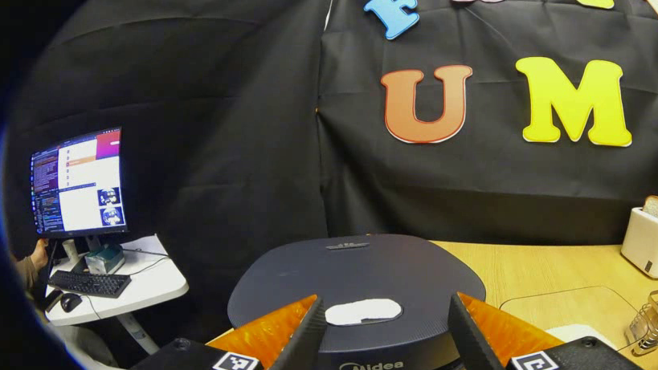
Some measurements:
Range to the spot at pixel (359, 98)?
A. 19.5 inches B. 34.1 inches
B. 34.1 inches
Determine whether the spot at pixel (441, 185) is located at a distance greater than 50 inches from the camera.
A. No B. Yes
A. No
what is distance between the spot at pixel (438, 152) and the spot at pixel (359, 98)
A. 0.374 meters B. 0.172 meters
A. 0.374 meters
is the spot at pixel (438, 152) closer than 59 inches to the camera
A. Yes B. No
A. Yes
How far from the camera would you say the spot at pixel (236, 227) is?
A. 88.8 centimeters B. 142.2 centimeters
A. 88.8 centimeters
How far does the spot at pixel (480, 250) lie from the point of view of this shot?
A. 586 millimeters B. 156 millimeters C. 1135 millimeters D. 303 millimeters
A. 586 millimeters
